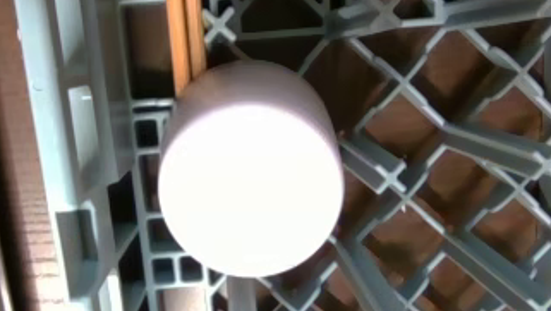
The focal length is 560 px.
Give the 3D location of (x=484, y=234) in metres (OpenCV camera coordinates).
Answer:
(0.107, 0.041, 0.291)

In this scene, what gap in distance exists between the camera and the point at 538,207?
270 mm

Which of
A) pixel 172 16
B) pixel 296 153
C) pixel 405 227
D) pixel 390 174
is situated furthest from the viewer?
pixel 405 227

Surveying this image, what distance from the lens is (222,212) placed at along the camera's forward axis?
0.556ft

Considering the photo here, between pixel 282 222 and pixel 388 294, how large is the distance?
7.0 cm

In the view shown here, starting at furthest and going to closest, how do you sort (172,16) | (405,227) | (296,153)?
1. (405,227)
2. (172,16)
3. (296,153)

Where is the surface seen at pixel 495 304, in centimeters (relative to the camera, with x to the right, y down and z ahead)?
(10.8, 7.4, 27.9)

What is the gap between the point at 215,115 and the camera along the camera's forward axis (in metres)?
0.164

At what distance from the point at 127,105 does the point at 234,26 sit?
59 millimetres

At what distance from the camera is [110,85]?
0.735 feet

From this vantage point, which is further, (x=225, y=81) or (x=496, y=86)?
(x=496, y=86)

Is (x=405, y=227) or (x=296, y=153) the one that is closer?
(x=296, y=153)

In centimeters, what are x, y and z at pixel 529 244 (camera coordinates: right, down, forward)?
(13.1, 4.7, 29.4)

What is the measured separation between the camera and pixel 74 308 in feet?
0.586

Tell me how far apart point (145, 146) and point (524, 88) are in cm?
17.4

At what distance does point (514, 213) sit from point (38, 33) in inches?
9.41

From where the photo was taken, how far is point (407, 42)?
26.2 cm

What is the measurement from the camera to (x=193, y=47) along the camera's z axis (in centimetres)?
24.1

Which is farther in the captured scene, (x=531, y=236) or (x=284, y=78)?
(x=531, y=236)

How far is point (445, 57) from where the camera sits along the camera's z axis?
0.273m

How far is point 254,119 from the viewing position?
16.4 centimetres

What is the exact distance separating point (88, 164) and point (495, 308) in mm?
208
